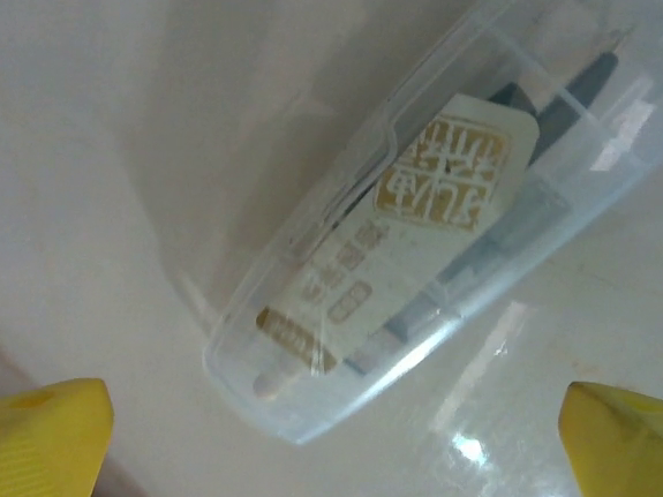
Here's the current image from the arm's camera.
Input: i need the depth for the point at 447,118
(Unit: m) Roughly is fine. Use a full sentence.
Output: Relative to the camera, the point at 447,118 sits at a depth of 0.08 m.
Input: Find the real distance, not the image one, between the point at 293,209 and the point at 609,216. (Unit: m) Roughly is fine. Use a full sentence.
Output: Measured in 3D, the distance from the point at 293,209 to the point at 609,216 is 0.07 m.
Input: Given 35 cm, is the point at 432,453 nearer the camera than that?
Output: yep
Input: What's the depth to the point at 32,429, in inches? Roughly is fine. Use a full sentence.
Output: In this image, the depth of the point at 32,429 is roughly 3 in.
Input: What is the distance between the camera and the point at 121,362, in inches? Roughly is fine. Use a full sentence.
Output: The range from the camera to the point at 121,362 is 6 in.
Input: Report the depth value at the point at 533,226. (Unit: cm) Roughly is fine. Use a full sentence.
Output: From the viewpoint of this photo, the point at 533,226 is 9 cm away.
